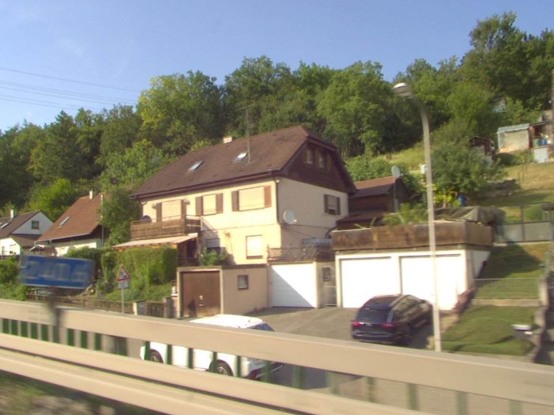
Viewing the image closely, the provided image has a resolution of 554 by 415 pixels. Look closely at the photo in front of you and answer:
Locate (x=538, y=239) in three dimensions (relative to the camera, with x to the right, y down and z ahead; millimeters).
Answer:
(13135, 1540, 23789)

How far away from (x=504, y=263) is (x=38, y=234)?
4912 cm

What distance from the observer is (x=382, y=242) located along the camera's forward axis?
21.5m

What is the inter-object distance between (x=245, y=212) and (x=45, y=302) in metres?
23.7

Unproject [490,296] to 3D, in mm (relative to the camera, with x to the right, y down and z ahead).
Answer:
(8474, 3419, 18624)

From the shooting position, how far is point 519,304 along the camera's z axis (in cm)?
1737

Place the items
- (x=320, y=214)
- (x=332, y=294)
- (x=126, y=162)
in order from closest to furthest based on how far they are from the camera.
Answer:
(x=332, y=294), (x=320, y=214), (x=126, y=162)

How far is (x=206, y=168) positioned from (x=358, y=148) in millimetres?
41300

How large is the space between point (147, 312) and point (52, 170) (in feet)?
189

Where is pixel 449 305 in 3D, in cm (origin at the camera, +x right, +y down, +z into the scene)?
(735, 406, 1994)

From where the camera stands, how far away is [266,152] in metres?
29.6

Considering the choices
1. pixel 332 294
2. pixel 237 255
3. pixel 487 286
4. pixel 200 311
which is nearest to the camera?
pixel 487 286

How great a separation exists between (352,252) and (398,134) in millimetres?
46283

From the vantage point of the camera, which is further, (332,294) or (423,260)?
(332,294)

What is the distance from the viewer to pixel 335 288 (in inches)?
972

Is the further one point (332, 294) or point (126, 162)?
point (126, 162)

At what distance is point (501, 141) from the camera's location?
164ft

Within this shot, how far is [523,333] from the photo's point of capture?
12.7 m

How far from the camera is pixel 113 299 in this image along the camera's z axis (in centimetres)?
2530

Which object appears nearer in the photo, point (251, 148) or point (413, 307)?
point (413, 307)

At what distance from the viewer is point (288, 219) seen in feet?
86.9

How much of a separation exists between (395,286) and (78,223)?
30.5 meters

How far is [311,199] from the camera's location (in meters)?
29.5
